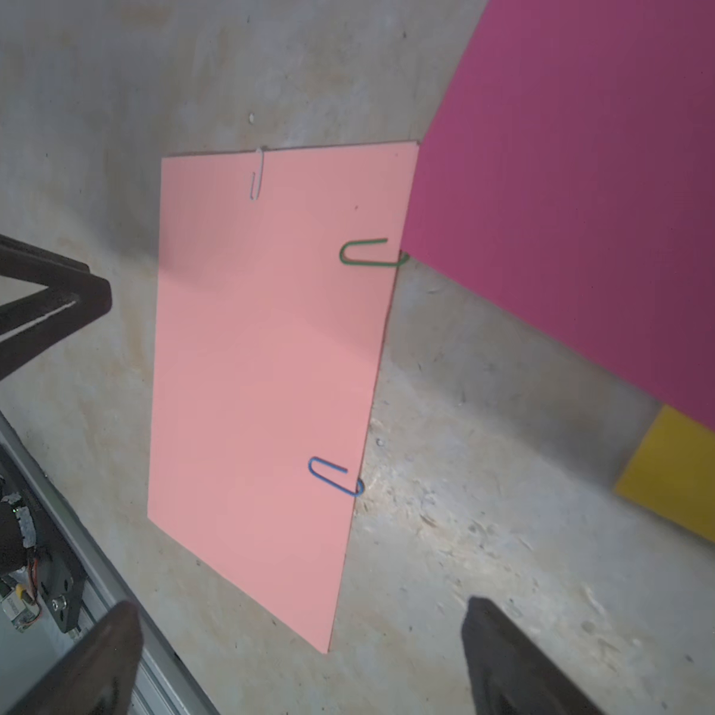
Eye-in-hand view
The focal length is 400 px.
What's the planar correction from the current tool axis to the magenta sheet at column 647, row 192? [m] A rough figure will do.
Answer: Right by 0.09m; up by 0.08m
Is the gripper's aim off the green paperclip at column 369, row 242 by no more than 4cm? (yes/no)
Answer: No
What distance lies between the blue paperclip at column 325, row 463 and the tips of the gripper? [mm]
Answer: 87mm
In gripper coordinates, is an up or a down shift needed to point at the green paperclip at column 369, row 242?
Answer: Up
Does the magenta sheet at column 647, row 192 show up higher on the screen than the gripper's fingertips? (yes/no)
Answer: Yes
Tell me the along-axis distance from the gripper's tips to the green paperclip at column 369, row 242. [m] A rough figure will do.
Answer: 0.10m
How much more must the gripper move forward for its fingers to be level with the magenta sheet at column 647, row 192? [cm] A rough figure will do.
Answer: 6cm
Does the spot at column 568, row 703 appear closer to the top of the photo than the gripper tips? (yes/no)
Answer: No
